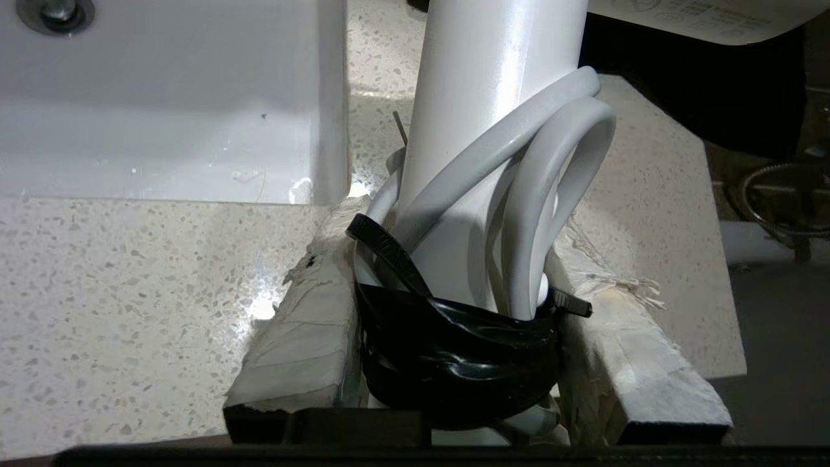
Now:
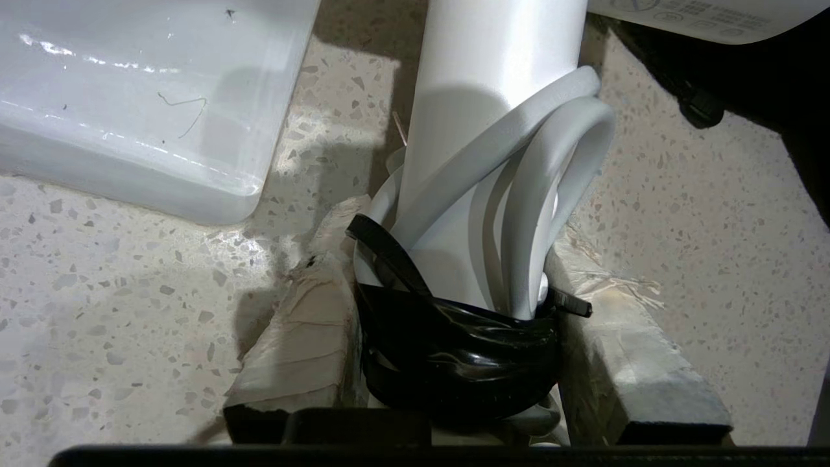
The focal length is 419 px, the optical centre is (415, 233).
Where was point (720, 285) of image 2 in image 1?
[622, 170]
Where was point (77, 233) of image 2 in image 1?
[271, 219]
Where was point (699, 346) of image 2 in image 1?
[625, 208]
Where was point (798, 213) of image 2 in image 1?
[653, 118]
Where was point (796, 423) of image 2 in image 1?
[709, 242]
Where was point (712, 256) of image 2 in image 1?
[610, 154]
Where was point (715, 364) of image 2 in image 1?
[640, 217]
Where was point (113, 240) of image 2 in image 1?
[289, 219]
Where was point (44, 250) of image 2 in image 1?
[260, 230]
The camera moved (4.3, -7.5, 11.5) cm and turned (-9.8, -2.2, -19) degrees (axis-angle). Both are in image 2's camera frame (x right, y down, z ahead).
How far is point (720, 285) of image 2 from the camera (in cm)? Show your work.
Match in image 1: (622, 170)
Lens distortion: small
Corrected for the turn = (622, 170) rotated by (9.8, 2.2, 19) degrees = (670, 172)
Shift in y = 172 - 285 = -113 px
Pixels from centre = 172 - 233 = -61 px
Depth = (focal length * move down - pixels from centre * move ahead) / shift = (419 * (-7.5) - (-61) * 11.5) / (-113) = (-3142.5 - (-701.5)) / (-113) = -2441 / (-113) = 21.6 cm
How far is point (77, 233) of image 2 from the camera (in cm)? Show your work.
Match in image 1: (271, 219)
Lens distortion: small
Corrected for the turn = (271, 219) rotated by (9.8, 2.2, 19) degrees = (309, 103)
Shift in x = 309 - 77 = 232 px
Pixels from centre = 309 - 415 = -106 px
Depth = (focal length * move right - pixels from centre * move ahead) / shift = (419 * 4.3 - (-106) * 11.5) / 232 = (1801.7 - (-1219)) / 232 = 3020.7 / 232 = 13.0 cm
